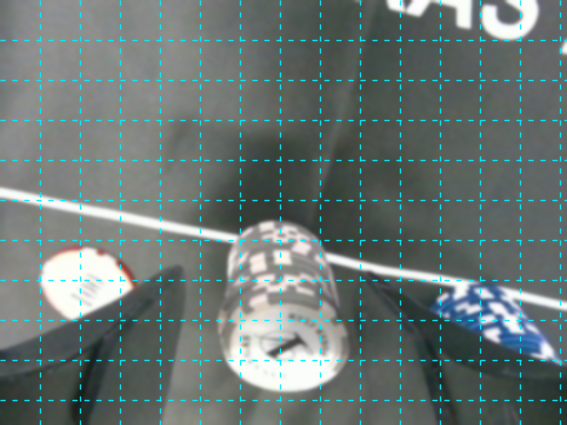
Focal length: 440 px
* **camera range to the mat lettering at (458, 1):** 0.137m.
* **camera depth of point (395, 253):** 0.178m.
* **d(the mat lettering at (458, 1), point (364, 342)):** 0.108m.
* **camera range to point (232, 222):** 0.173m.
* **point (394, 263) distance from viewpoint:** 0.180m.
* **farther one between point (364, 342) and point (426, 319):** Point (364, 342).
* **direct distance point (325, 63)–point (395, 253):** 0.080m.
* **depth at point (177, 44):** 0.144m.
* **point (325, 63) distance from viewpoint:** 0.146m.
